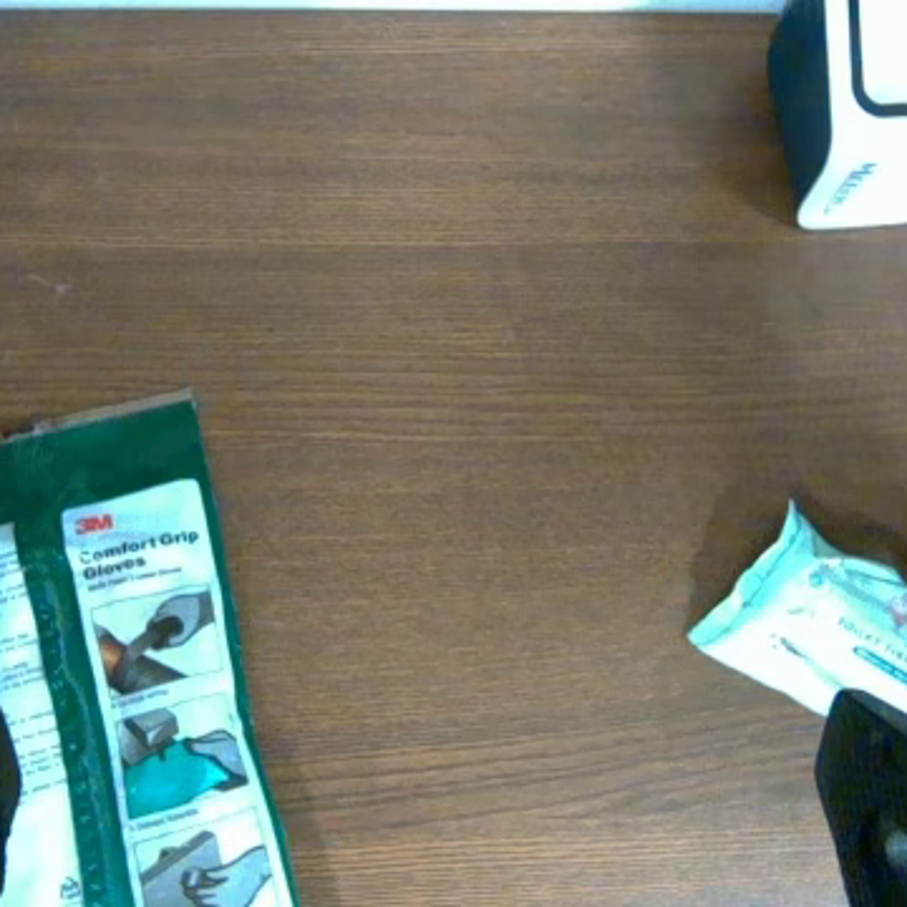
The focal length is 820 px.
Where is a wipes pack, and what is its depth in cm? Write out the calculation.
Location: (810, 631)
Opposite edges: (816, 713), (904, 583)
Apparent size = sqrt((904 - 816)**2 + (713 - 583)**2) = 157 px
Real size ~ 7.0 cm
Depth = focal length * real size / apparent size = 820 * 7.0 / 157 = 36.6 cm
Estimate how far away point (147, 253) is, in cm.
40.7
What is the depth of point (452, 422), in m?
0.39
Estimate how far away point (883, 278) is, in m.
0.43
